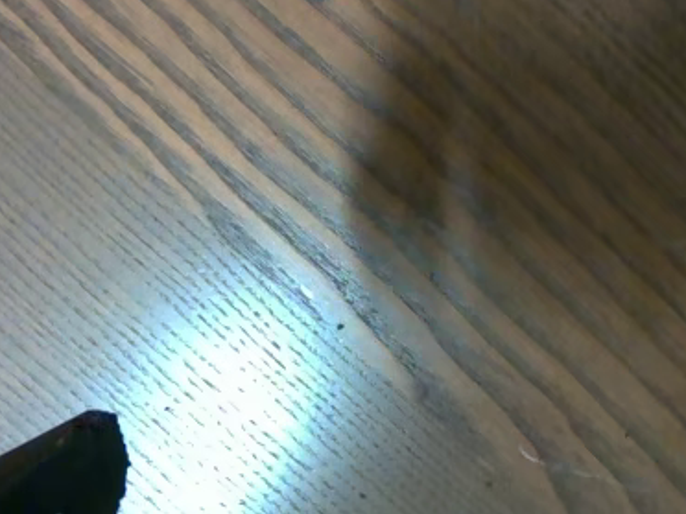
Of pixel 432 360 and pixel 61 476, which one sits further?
pixel 432 360

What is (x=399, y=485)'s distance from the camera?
7.28 inches

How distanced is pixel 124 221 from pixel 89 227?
0.036 feet

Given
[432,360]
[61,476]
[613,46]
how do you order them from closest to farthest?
[61,476] → [613,46] → [432,360]

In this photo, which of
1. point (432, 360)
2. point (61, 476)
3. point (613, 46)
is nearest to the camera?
point (61, 476)

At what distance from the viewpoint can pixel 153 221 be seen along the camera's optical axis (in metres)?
0.18

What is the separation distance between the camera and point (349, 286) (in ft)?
0.58

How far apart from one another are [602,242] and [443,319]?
50 mm

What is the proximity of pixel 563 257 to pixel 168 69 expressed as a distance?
0.408 feet

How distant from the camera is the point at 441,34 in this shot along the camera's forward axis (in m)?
0.16

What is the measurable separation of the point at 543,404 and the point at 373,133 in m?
0.09

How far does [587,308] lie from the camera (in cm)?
16.8

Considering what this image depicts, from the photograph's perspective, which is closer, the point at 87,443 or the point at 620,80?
the point at 87,443

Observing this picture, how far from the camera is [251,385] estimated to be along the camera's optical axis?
0.609 ft

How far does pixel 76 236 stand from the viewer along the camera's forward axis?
0.18 m

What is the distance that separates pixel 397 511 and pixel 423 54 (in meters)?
0.14

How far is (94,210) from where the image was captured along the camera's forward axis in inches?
7.20

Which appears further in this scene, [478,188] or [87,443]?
[478,188]

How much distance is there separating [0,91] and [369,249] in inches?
4.59

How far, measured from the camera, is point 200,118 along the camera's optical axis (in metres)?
0.17

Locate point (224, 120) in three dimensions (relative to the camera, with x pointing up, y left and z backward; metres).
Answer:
(0.039, 0.033, -0.173)

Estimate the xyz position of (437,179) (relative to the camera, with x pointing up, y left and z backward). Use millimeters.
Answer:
(22, -27, -167)

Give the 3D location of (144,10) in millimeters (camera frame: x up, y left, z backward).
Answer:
(70, 55, -170)
